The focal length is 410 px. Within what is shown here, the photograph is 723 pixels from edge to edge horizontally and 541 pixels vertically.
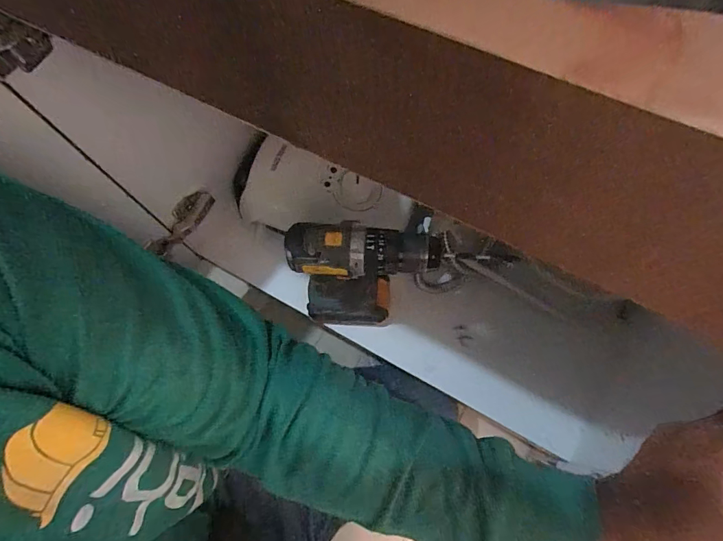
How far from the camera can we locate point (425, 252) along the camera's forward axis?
0.428 metres

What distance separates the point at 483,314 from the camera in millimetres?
613

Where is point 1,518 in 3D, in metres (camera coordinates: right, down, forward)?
(-0.154, 0.106, 0.177)

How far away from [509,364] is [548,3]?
0.597 meters

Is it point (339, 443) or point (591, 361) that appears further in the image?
point (591, 361)

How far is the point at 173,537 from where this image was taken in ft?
1.055

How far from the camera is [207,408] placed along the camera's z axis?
0.252 m

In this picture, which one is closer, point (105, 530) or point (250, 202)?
point (105, 530)

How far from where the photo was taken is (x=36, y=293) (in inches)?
7.04

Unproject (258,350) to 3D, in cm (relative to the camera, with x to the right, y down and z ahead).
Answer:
(-7.3, 5.6, 29.1)

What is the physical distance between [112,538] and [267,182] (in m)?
0.470

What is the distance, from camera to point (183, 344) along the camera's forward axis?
0.790 ft

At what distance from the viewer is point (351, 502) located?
10.50 inches

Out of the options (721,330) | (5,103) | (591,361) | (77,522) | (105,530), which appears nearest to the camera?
(77,522)

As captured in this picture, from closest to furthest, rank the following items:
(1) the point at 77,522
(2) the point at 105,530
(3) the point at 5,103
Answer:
1. (1) the point at 77,522
2. (2) the point at 105,530
3. (3) the point at 5,103

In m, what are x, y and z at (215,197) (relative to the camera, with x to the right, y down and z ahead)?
(-0.220, -0.110, 0.621)

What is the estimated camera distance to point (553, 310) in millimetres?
582

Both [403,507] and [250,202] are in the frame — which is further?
[250,202]

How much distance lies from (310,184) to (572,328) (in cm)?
42.3

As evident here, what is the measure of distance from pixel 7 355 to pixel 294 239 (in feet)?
0.941

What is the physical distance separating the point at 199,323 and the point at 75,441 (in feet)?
0.274

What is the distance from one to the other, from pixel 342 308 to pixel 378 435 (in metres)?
0.312

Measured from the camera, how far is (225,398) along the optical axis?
25.9cm
